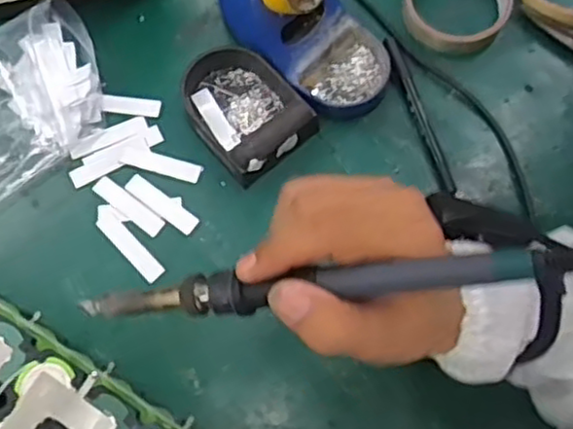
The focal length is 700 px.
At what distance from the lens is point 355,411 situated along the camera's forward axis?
1.585ft

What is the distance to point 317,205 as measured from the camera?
1.001 feet

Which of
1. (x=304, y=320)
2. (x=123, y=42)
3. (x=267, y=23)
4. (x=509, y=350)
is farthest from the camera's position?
(x=123, y=42)

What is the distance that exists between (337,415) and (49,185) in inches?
10.92

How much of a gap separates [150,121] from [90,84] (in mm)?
55

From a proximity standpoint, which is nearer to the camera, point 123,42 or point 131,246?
point 131,246

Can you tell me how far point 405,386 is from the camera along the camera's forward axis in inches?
19.24

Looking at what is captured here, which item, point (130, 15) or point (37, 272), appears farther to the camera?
point (130, 15)

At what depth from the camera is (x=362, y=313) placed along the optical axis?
30.0 centimetres

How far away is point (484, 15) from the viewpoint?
1.882 ft

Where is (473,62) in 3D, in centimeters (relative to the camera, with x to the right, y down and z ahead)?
(15.0, -12.2, 56.0)

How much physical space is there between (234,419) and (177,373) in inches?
2.03

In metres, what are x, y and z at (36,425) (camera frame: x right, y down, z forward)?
(-0.127, 0.107, 0.354)

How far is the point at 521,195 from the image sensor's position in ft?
1.73

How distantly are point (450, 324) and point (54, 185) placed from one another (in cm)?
33.2

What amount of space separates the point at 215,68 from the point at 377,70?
130 millimetres

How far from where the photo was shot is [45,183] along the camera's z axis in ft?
1.77

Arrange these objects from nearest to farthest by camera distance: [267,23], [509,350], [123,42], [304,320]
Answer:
[304,320] → [509,350] → [267,23] → [123,42]

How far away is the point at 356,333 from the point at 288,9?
0.28 m

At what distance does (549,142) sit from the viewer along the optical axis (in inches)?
21.21

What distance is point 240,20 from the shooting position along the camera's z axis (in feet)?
1.79

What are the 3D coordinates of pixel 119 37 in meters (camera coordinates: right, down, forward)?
(-0.141, -0.149, 0.577)

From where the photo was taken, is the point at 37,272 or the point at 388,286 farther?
the point at 37,272
